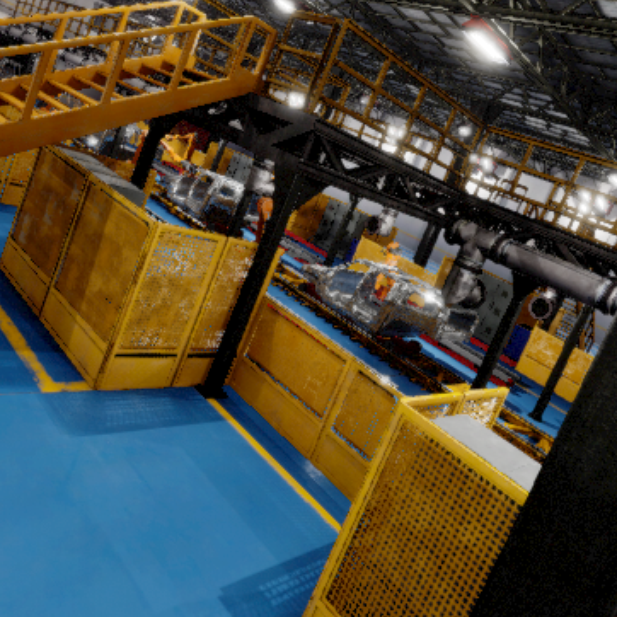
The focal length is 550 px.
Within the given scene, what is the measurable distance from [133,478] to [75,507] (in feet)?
2.25

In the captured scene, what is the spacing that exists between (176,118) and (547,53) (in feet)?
36.6

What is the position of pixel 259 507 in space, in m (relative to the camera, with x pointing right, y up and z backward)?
(-0.46, -2.11, -6.29)

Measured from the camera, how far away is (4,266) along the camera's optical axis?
987 cm

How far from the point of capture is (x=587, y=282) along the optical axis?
25.4 ft

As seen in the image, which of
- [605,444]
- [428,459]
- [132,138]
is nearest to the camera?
[605,444]

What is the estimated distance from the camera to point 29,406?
666 cm

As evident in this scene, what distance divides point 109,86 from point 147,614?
5.80 meters

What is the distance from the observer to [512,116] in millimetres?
24225

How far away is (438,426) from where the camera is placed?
156 inches

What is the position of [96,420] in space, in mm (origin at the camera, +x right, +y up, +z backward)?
(-2314, -1218, -6814)

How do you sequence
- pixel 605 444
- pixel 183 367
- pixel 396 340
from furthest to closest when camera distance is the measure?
pixel 396 340
pixel 183 367
pixel 605 444

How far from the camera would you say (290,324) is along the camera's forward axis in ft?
26.2

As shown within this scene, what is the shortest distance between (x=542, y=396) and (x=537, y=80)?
335 inches

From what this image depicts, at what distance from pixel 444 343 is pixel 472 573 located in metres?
11.8

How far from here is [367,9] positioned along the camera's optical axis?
18.4 meters

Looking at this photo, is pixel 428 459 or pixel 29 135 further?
pixel 29 135

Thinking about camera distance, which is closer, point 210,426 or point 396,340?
point 210,426

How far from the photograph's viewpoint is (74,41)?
6.64m

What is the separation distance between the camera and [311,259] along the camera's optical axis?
19.1 m

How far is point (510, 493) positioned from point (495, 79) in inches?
788

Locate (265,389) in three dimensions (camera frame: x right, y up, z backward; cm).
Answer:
(-55, -113, -823)

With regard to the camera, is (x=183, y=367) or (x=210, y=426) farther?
(x=183, y=367)
